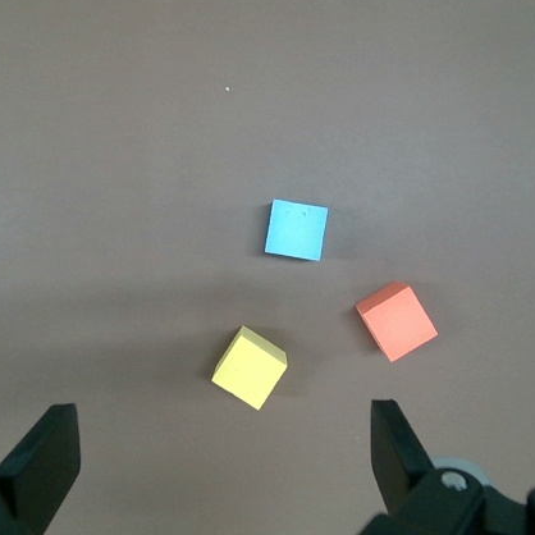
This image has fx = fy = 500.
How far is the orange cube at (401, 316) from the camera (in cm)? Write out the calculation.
Actual span ≈ 6.0 cm
Opposite edges: (372, 334), (420, 305)
Span in pixels = sqrt((420 - 372)^2 + (334 - 305)^2) = 56 px
Distance = focal length * actual span / span in pixels = 500 * 6.0 / 56 = 53.6 cm
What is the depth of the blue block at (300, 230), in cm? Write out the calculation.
Actual span ≈ 6.0 cm
Opposite edges: (268, 225), (323, 234)
Span in pixels = sqrt((323 - 268)^2 + (234 - 225)^2) = 56 px
Distance = focal length * actual span / span in pixels = 500 * 6.0 / 56 = 53.6 cm
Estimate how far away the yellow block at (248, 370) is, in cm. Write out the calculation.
Actual span ≈ 6.7 cm
Opposite edges: (234, 394), (267, 342)
Span in pixels = sqrt((267 - 234)^2 + (394 - 342)^2) = 62 px
Distance = focal length * actual span / span in pixels = 500 * 6.7 / 62 = 54.0 cm
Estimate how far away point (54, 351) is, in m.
0.608
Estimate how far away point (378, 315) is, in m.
0.551
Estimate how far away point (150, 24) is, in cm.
60.3
